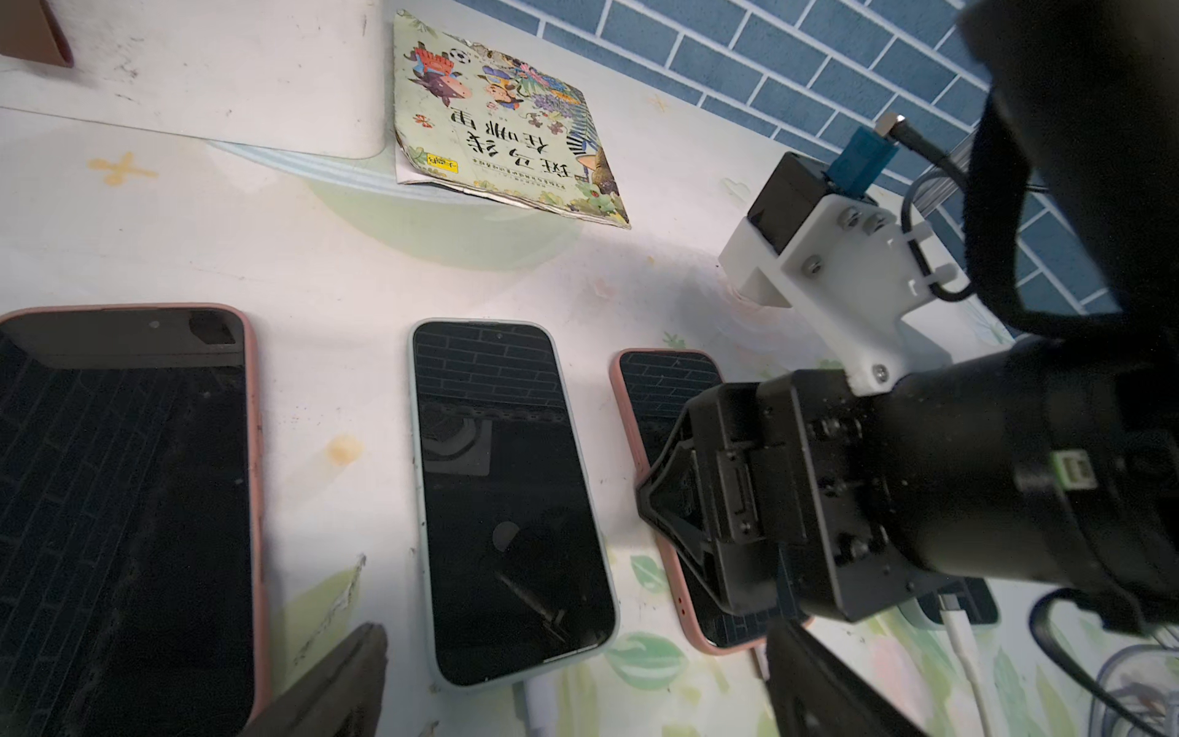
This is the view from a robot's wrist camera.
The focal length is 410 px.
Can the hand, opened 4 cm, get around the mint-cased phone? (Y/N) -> N
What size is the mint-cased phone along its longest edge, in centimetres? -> 14.6
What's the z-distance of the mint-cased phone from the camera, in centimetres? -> 17.4
